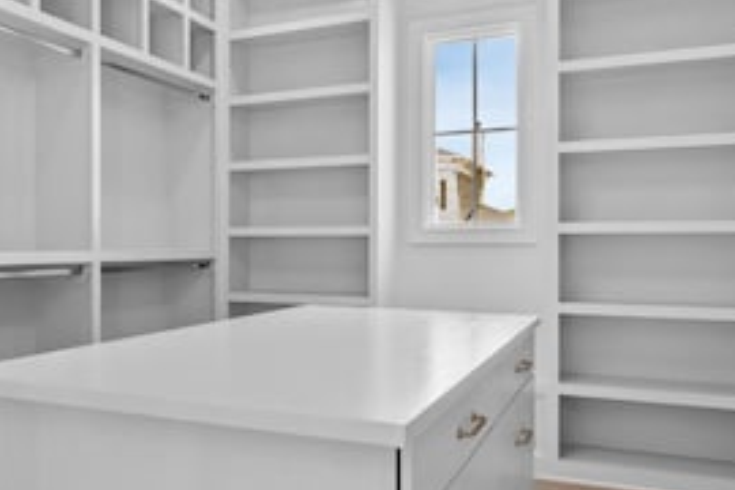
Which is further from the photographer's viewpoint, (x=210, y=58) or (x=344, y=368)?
(x=210, y=58)

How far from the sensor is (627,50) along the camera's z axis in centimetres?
384

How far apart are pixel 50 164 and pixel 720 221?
2878 millimetres

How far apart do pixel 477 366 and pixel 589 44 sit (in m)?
2.76

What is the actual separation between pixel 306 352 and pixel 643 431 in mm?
2623

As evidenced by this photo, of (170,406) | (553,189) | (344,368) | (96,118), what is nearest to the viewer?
(170,406)

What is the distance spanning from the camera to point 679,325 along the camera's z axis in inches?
148

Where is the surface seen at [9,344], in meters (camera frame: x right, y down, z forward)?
(-1.50, 0.42, 3.07)

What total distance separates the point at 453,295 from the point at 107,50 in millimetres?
2049

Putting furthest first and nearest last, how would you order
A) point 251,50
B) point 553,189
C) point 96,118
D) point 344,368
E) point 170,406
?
point 251,50 > point 553,189 > point 96,118 > point 344,368 > point 170,406

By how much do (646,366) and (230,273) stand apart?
2.08m

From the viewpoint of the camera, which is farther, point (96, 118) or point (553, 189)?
point (553, 189)

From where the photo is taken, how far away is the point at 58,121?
317cm

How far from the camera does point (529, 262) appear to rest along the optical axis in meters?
3.96

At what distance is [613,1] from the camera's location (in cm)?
384

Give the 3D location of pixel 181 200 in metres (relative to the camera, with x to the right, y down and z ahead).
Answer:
(-1.05, -0.25, 4.22)

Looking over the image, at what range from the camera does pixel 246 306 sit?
4315mm

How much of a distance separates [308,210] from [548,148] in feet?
4.39

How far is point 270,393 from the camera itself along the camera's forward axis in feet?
4.07

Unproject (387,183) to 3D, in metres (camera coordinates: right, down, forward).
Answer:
(0.08, -0.31, 4.06)

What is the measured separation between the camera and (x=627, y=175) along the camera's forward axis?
3.81m

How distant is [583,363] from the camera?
153 inches

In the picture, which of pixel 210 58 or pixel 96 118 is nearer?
pixel 96 118
